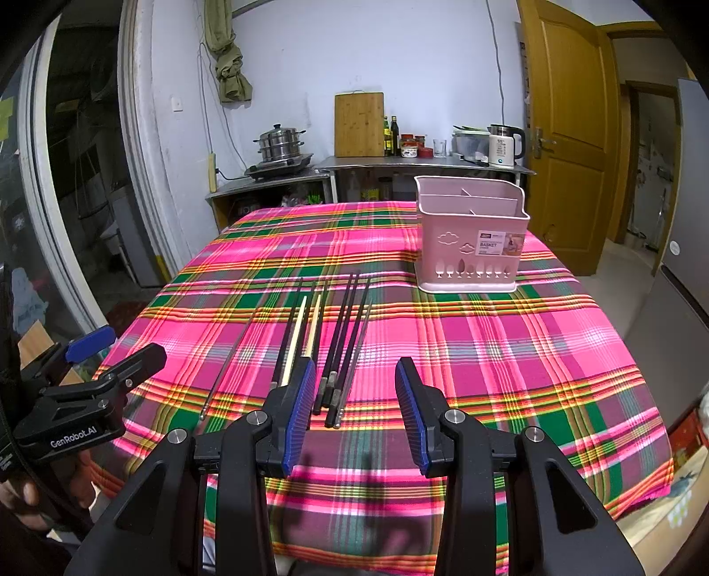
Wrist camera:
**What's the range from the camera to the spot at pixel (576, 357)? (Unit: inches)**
9.1 inches.

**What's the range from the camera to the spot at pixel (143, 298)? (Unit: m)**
1.736 metres.

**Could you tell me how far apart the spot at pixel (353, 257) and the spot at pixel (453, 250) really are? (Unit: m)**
0.184 metres.

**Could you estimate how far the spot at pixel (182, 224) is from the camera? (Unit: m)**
1.204 metres.

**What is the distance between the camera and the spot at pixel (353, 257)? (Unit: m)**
0.458 metres.

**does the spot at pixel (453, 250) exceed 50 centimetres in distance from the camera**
No.

